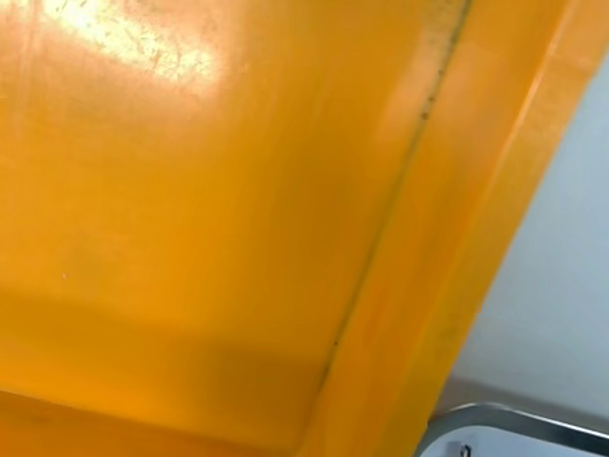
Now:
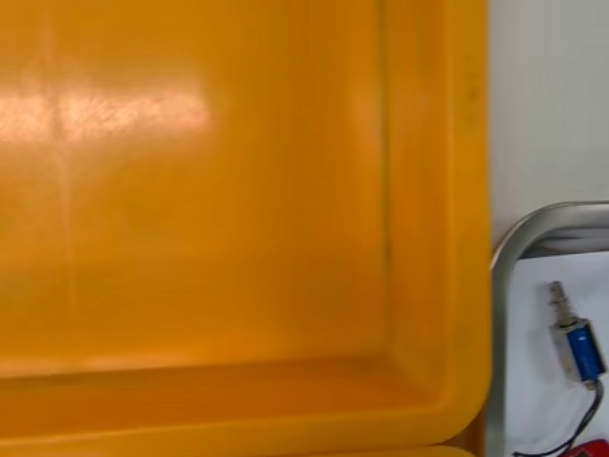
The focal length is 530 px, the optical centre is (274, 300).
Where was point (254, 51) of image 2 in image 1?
[264, 136]
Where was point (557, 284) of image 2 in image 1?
[467, 449]
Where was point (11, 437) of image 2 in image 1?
out of view
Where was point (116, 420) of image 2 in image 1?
out of view
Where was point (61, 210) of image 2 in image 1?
[2, 228]
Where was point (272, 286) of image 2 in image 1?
[202, 368]
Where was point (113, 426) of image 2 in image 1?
out of view
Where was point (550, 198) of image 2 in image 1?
[498, 372]
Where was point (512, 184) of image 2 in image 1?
[469, 350]
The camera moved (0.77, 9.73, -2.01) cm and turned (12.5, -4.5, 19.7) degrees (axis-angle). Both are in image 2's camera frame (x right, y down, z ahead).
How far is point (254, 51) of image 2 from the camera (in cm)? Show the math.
In image 1: (264, 136)
Lens distortion: small
Without the rotation = (264, 136) rotated by (-12.5, 4.5, -19.7) degrees = (271, 260)
Shift in y = 260 - 51 = 209 px
Pixels from centre = 260 - 300 = -40 px
Depth = (focal length * move down - pixels from centre * move ahead) / shift = (530 * 9.73 - (-40) * (-2.01)) / 209 = (5156.9 - 80.4) / 209 = 5076.5 / 209 = 24.3 cm
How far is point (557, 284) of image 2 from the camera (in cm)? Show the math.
In image 1: (467, 449)
Lens distortion: small
Without the rotation = (467, 449) rotated by (-12.5, 4.5, -19.7) degrees = (597, 496)
Shift in y = 496 - 284 = 212 px
Pixels from centre = 496 - 300 = 196 px
Depth = (focal length * move down - pixels from centre * move ahead) / shift = (530 * 9.73 - 196 * (-2.01)) / 212 = (5156.9 - (-393.96)) / 212 = 5550.86 / 212 = 26.2 cm
